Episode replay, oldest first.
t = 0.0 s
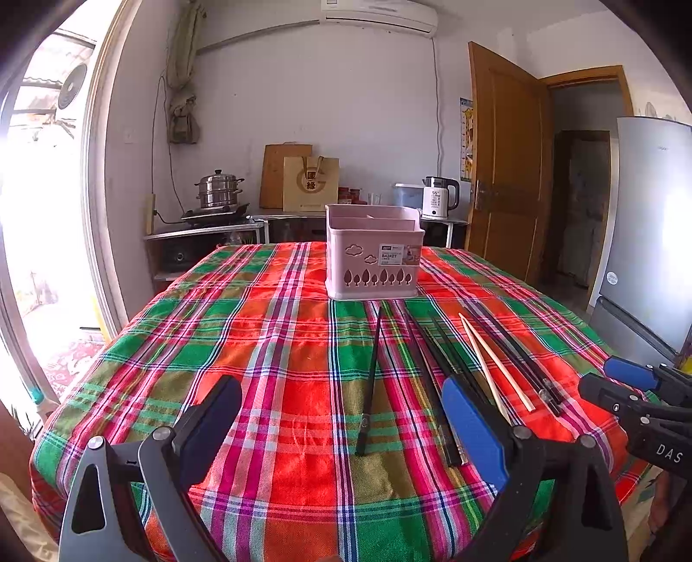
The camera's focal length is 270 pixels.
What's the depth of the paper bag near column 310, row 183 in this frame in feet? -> 4 ft.
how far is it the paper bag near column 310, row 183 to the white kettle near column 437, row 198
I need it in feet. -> 2 ft.
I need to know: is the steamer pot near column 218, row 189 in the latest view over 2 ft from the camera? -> Yep.
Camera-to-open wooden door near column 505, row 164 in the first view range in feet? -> 4 ft.
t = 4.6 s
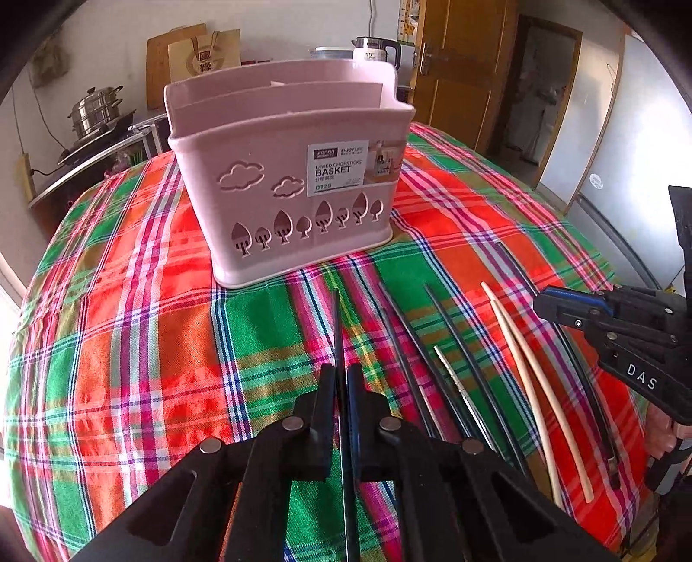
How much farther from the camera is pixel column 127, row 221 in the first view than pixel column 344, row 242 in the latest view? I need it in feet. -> 3 ft.
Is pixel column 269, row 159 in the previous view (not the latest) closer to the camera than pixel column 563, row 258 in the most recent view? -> Nope.
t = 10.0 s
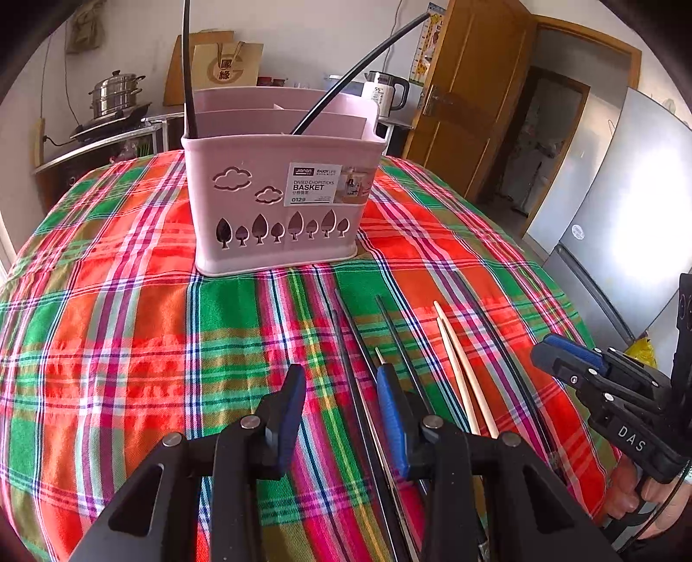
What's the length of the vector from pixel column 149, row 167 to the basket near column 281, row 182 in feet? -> 1 ft.
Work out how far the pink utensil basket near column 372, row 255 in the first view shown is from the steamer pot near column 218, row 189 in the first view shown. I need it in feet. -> 4 ft.
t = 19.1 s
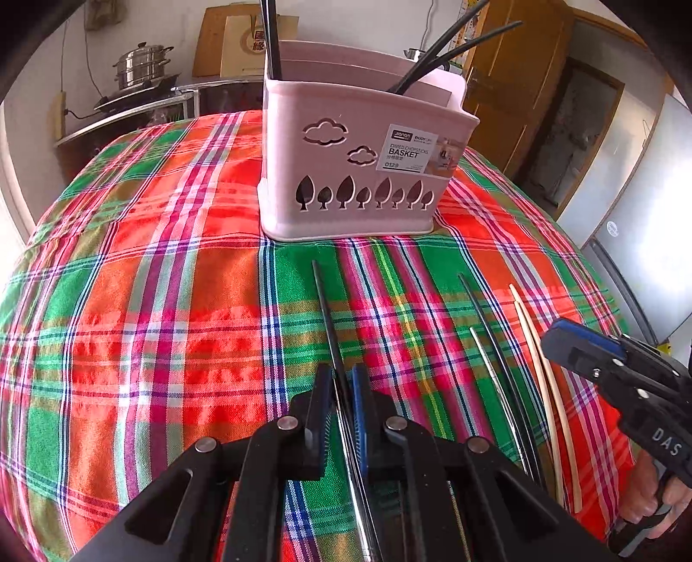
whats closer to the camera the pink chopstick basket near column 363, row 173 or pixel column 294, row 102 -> Pixel column 294, row 102.
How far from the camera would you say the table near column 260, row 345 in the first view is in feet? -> 1 ft.
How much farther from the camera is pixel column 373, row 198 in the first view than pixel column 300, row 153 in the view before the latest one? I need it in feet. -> 5 ft.
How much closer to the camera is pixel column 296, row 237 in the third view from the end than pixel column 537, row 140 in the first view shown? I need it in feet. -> 3 ft.
